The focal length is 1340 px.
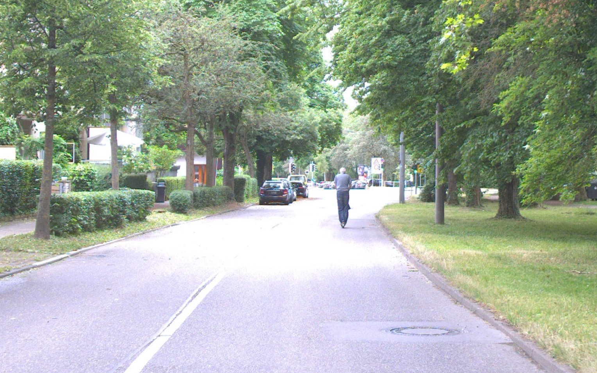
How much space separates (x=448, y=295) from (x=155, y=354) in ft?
23.9

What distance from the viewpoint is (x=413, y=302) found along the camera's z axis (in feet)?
55.4

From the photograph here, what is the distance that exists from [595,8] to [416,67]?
18015 mm

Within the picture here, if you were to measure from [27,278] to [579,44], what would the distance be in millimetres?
9386

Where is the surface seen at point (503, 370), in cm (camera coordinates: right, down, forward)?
(167, 149, 1090)

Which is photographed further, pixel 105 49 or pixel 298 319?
pixel 105 49

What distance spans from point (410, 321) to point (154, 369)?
14.4 ft

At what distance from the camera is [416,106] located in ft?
126

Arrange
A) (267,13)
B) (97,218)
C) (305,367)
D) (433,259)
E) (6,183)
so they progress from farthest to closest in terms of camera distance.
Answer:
(267,13) → (6,183) → (97,218) → (433,259) → (305,367)

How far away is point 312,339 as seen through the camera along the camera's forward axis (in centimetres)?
1270

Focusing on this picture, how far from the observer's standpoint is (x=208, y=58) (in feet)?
203

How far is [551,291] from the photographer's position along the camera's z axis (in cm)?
1664

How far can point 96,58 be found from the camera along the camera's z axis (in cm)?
2660

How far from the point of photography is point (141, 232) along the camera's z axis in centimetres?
3543

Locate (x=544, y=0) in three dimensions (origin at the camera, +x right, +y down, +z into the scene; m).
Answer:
(3.81, -2.86, 20.77)

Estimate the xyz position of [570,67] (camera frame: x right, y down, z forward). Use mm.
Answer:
(4284, -1859, 21098)

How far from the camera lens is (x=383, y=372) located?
10634mm

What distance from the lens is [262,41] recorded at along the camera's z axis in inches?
2673

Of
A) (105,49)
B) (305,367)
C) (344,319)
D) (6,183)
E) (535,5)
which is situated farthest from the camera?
(6,183)

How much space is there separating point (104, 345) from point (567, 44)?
10965 mm

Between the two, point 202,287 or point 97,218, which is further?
point 97,218

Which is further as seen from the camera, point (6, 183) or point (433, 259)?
point (6, 183)

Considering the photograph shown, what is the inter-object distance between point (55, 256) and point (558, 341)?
15299mm
